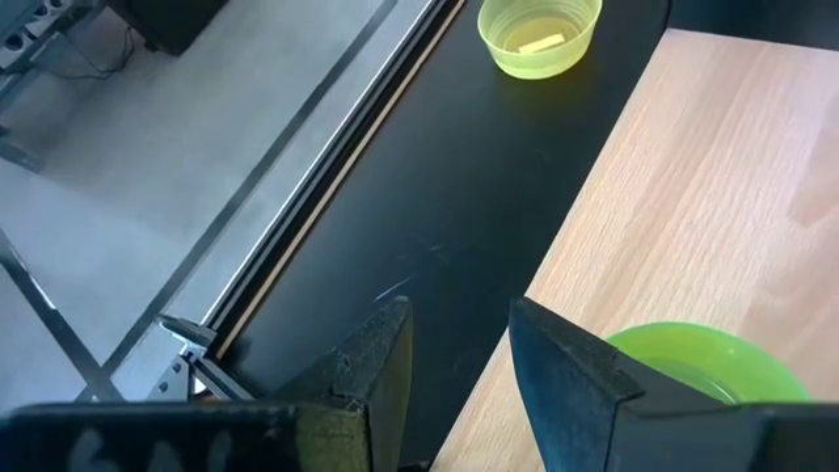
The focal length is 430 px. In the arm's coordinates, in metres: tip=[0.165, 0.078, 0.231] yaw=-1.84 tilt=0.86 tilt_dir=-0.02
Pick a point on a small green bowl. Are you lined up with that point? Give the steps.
Small green bowl: pixel (698, 354)
Where the gripper would land if lowered vertically: (527, 407)
Offset right in the image ≈ 0.100 m
Offset up in the image ≈ 0.018 m
Image right, in the arm's axes = (cos(yaw), sin(yaw)) = (cos(-1.84), sin(-1.84)) = (-0.266, -0.964)
Image up, in the arm's axes = (-sin(yaw), cos(yaw)) = (0.964, -0.266)
Move = offset right * image right + offset up * image up = 0.100 * (-0.266, -0.964) + 0.018 * (0.964, -0.266) = (-0.009, -0.101) m
New position = tip + move = (0.165, 0.078) + (-0.009, -0.101) = (0.156, -0.023) m
Length of the move = sqrt((-0.009)^2 + (-0.101)^2) = 0.101 m
Lined up (within 0.02 m)? 0.101 >= 0.02, so no
